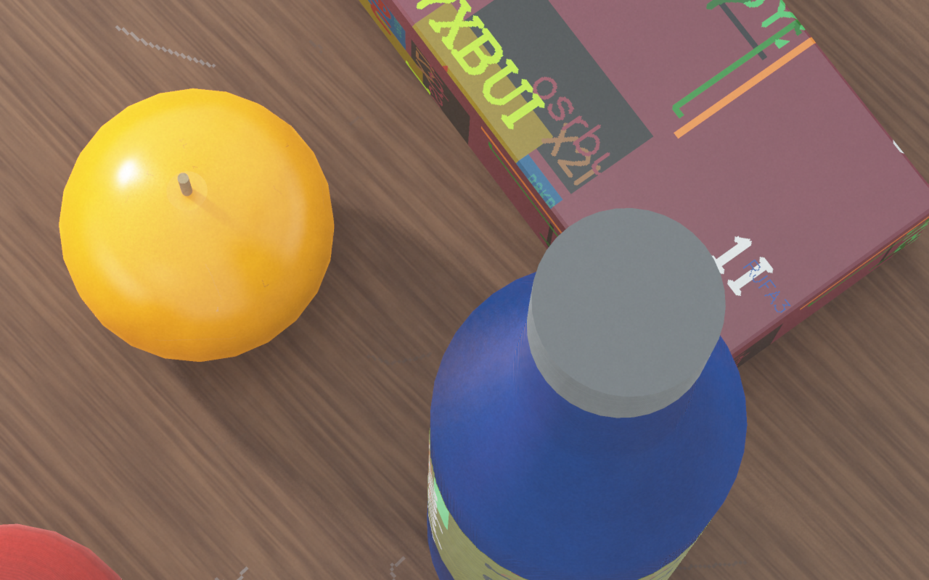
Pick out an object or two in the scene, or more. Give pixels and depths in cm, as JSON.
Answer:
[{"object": "bottle", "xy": [587, 412], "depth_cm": 41.4}]

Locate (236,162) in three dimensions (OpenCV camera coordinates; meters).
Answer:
(-0.052, -0.029, 0.583)

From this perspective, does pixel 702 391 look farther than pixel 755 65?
No

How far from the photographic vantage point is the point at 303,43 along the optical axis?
65.0 centimetres

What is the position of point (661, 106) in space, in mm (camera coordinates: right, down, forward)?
(47, -44, 612)

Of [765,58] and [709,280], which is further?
[765,58]

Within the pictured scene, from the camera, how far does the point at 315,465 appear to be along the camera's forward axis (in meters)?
0.625

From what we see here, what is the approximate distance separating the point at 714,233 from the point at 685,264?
20.7 cm

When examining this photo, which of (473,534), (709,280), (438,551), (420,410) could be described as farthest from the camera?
(420,410)

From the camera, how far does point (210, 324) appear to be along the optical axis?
1.924 ft

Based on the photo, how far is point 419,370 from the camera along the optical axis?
2.069 ft

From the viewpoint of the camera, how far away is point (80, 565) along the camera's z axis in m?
0.570

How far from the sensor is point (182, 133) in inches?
23.02

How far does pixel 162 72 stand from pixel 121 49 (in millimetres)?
12

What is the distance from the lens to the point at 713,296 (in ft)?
1.307

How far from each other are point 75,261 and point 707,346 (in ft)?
0.767

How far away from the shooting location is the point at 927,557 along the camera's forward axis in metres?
0.622

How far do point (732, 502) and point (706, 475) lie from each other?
156 millimetres
